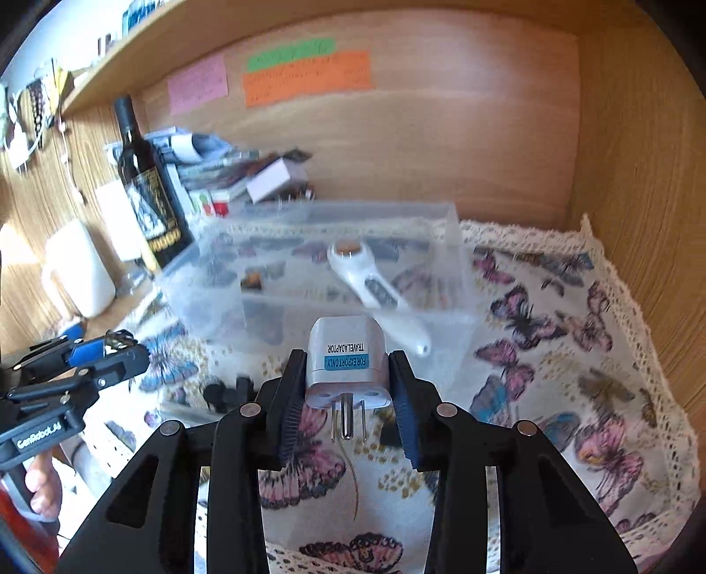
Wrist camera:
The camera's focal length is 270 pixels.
which one is more distant pixel (491,411) or pixel (293,82) Answer: Pixel (293,82).
Need depth of pixel (477,345) from the camera. Report lengths in cm. Answer: 20.5cm.
What's the depth to pixel (404,322)? Report lengths in cm. Answer: 14.9cm.
So how far is pixel (477,345) from pixel (404,322)? Report lengths in cm. Answer: 9.8cm.
Is pixel (148,319) located more distant from the camera compared to pixel (227,364)? Answer: Yes.
